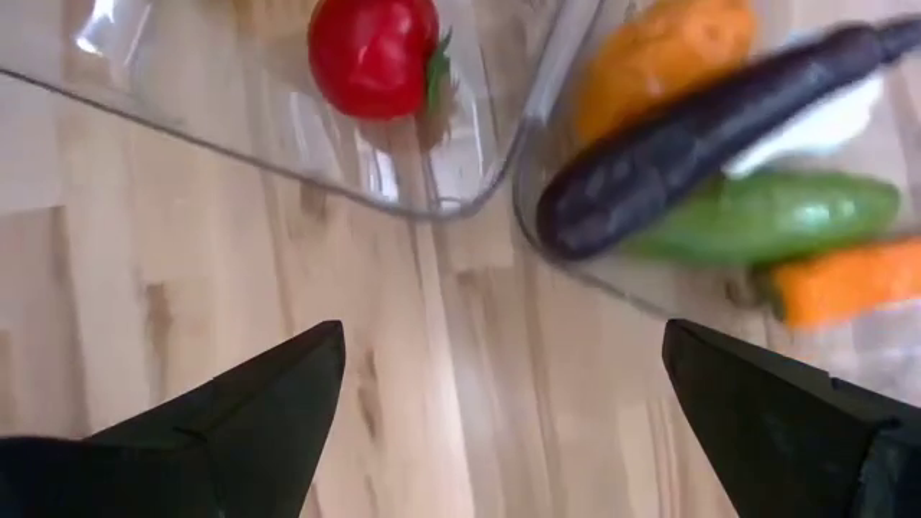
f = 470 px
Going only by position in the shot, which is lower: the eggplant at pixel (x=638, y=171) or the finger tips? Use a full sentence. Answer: In the shot, the finger tips appear lower than the eggplant at pixel (x=638, y=171).
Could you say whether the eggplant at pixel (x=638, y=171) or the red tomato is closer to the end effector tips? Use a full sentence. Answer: Of the red tomato and the eggplant at pixel (x=638, y=171), the fingertips are closer to the eggplant.
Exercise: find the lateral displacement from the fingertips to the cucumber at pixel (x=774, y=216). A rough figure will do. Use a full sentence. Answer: With respect to the gripper tips, the lateral displacement of the cucumber at pixel (x=774, y=216) is 135 mm to the right.
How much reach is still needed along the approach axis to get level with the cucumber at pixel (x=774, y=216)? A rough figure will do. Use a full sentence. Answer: The axial distance from the jaws to the cucumber at pixel (x=774, y=216) is 118 mm.
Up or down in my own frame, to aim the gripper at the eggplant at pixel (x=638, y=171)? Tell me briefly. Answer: The gripper should go up.
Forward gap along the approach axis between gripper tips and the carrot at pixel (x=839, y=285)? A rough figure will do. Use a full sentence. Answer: The approach-axis offset between the TCP and the carrot at pixel (x=839, y=285) is 111 mm.
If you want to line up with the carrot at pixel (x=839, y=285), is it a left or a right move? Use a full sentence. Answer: Compared with the jaws, the carrot at pixel (x=839, y=285) is off to the right.
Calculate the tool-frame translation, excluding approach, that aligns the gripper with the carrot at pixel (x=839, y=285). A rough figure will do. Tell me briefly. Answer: Move 169 mm to the right and 34 mm down.
